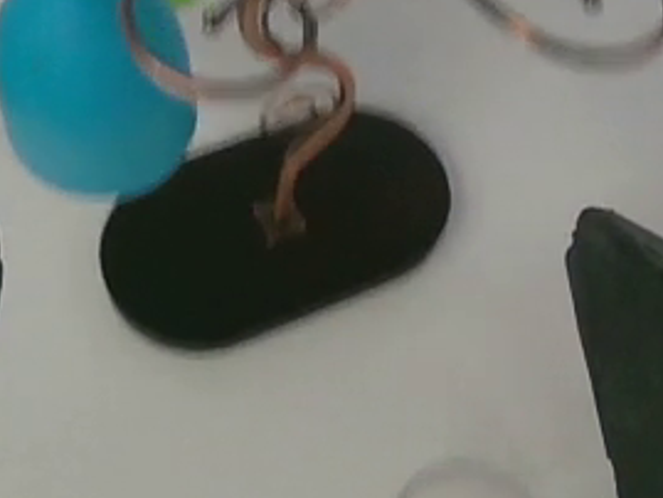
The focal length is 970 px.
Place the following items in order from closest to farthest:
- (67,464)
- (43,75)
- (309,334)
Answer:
(43,75) < (67,464) < (309,334)

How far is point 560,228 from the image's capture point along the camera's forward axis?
0.63 metres

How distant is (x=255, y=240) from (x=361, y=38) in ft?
0.59

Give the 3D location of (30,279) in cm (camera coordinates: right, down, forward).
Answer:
(-17.8, 1.8, 57.1)

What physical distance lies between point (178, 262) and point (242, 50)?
6.65 inches

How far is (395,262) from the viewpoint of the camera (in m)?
0.59

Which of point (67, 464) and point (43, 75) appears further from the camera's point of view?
point (67, 464)

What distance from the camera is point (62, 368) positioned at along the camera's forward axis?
55.3cm

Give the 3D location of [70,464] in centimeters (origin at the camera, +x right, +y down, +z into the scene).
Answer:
(-14.2, 11.5, 53.3)

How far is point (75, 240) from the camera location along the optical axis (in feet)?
1.92

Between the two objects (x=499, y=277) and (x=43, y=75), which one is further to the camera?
(x=499, y=277)

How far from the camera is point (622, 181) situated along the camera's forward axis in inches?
25.43

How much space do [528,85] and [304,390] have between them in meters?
0.27

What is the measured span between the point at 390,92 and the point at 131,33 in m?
0.34

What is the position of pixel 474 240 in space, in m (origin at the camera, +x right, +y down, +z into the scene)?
(0.089, -0.007, 0.616)

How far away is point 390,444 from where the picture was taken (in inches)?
21.99

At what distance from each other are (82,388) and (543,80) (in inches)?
14.58

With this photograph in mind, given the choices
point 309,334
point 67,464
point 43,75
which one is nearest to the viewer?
point 43,75

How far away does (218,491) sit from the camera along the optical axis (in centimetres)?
53.8

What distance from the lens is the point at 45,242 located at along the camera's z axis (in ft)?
1.91

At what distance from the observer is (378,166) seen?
2.007 feet

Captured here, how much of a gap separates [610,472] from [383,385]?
0.14 metres
